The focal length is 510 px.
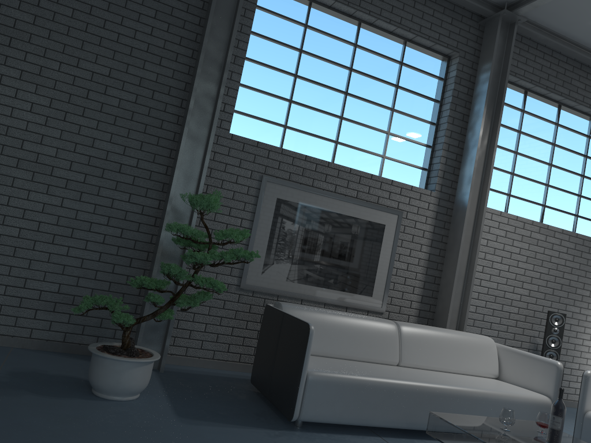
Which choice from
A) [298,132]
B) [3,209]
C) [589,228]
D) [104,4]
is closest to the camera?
[3,209]

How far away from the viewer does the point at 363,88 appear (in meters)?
5.13

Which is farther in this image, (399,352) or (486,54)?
(486,54)

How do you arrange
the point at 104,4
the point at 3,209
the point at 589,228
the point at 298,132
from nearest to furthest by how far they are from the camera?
1. the point at 3,209
2. the point at 104,4
3. the point at 298,132
4. the point at 589,228

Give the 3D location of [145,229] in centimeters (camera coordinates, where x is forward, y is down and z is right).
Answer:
(414, 6, -122)

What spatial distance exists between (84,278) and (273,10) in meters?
2.92

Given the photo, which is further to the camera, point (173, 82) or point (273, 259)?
point (273, 259)

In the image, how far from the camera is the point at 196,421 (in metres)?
2.98

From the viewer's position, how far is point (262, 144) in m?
4.52

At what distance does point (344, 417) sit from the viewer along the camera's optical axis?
3263mm

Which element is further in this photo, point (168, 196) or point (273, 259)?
point (273, 259)

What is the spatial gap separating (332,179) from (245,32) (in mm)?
1515

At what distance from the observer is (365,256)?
4892mm

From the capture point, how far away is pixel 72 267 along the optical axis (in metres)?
3.93

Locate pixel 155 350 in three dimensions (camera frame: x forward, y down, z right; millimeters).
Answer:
(3962, 999, -1083)

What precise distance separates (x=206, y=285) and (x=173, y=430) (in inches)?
32.7

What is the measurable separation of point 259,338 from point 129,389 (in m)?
1.13

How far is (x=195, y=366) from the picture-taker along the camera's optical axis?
169 inches

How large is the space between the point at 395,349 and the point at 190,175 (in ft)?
7.05

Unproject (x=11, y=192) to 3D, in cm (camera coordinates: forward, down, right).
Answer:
(378, -22, -210)

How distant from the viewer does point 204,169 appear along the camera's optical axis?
4019mm

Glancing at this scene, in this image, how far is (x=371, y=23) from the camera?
511cm

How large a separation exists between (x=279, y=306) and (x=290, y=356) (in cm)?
58
